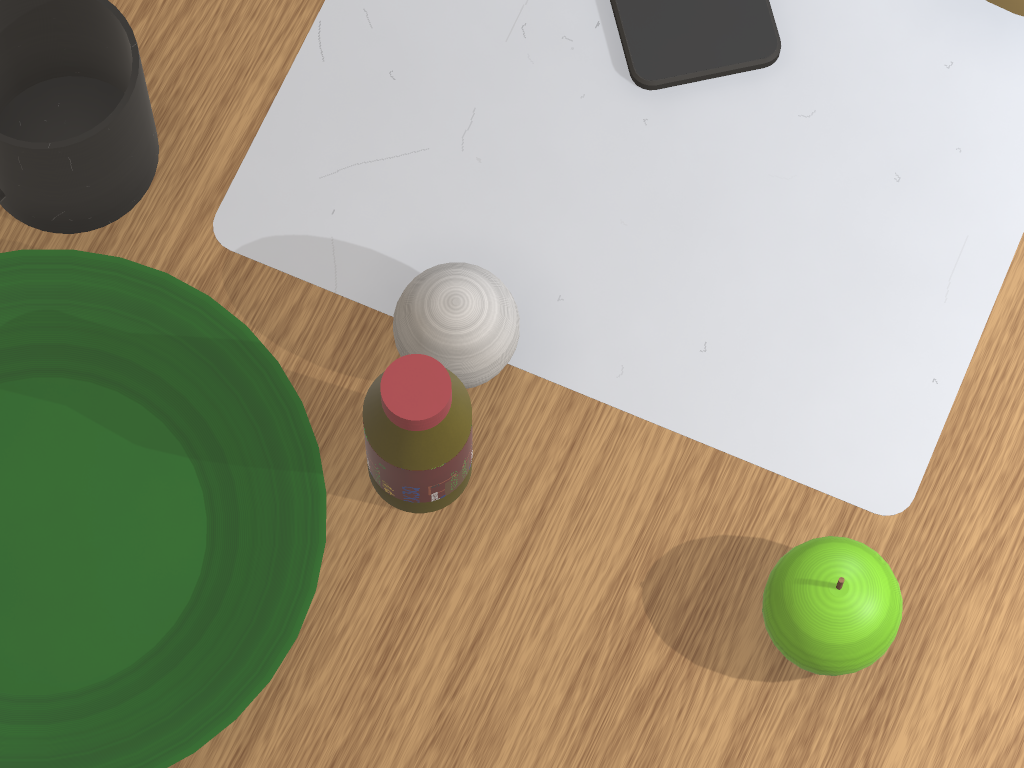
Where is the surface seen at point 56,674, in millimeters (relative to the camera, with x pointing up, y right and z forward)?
(-127, -198, 1387)

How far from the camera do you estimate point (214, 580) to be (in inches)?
55.12

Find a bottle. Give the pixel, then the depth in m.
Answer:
(418, 434), 1.345 m

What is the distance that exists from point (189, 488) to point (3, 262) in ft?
0.438

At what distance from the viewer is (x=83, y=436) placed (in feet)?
4.678

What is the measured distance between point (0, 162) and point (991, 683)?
493 mm

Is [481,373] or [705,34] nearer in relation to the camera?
[481,373]

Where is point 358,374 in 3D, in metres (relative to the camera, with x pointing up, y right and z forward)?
(0.004, -0.070, 1.442)

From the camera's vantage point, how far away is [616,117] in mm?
1489

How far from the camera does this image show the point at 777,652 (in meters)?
1.397

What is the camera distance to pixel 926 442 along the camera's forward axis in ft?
4.700

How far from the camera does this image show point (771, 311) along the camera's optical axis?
1454 mm

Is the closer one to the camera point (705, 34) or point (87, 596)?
point (87, 596)

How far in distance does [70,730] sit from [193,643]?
0.213ft

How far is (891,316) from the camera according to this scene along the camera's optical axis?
1454 millimetres

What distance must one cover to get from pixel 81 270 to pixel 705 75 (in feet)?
0.999

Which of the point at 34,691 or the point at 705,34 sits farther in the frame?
the point at 705,34

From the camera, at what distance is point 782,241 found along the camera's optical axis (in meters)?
1.467
